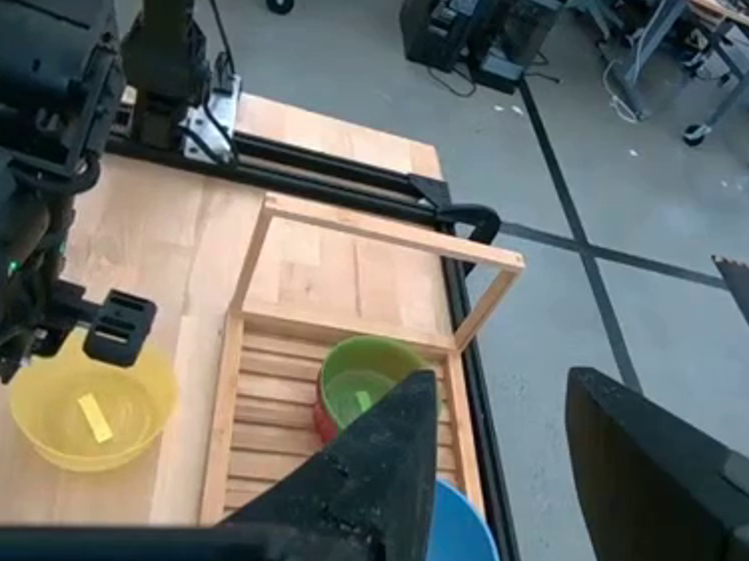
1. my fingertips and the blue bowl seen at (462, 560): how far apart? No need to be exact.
approx. 386 millimetres
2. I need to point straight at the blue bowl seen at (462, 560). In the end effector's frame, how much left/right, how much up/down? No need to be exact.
right: 8 millimetres and down: 285 millimetres
